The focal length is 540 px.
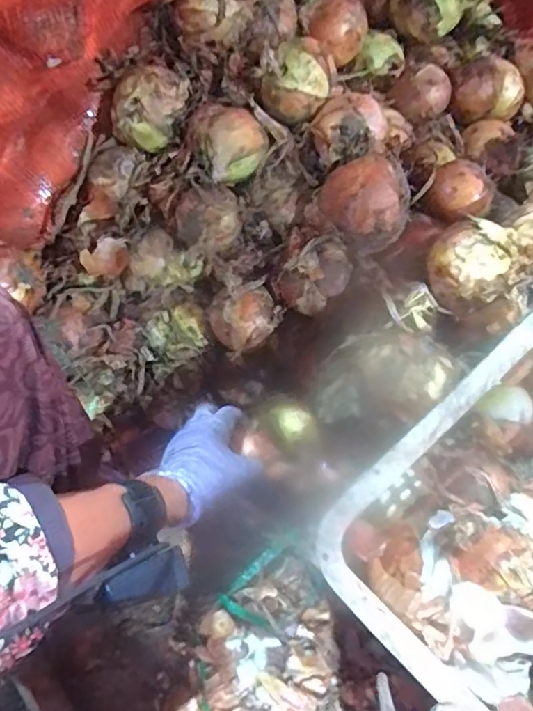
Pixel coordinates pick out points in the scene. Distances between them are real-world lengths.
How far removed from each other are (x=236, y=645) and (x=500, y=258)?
1.547 ft

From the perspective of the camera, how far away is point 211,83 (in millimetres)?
590

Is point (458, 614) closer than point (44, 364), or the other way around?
point (44, 364)

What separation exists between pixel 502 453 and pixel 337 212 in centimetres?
27.0

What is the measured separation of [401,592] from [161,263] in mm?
390

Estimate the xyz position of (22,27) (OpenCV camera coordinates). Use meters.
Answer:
(-0.193, -0.259, 0.431)

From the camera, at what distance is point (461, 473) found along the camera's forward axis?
47.4cm

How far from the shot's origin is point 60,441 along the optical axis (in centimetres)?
41.1

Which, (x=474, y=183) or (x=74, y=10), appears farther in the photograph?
(x=474, y=183)

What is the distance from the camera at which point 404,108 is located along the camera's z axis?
26.66 inches

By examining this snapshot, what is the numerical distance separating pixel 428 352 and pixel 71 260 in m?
0.385

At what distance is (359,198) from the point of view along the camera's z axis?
19.59 inches

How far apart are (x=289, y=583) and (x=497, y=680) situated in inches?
9.76

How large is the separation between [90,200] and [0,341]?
352 millimetres

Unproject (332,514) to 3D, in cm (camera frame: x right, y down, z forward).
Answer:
(4.6, 11.1, 37.8)

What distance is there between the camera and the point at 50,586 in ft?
1.044

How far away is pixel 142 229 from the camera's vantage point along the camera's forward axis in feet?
1.963

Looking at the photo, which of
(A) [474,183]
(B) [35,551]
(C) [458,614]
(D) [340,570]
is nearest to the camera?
(B) [35,551]

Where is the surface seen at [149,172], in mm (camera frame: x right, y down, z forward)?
(-128, -200, 597)

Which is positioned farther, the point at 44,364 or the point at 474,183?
the point at 474,183

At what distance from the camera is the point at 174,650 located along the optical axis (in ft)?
1.951

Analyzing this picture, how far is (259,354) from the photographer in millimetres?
587

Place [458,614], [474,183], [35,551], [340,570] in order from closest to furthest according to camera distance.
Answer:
[35,551]
[340,570]
[458,614]
[474,183]
